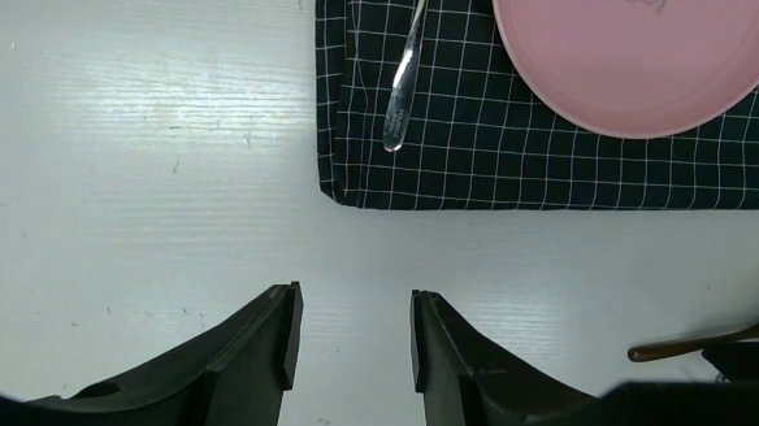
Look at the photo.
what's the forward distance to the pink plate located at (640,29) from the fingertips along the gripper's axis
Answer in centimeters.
Approximately 22.8 centimeters

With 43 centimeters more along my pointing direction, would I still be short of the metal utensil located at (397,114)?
No

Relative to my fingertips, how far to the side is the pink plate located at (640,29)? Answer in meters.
0.174 meters right

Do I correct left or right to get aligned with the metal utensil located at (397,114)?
Right

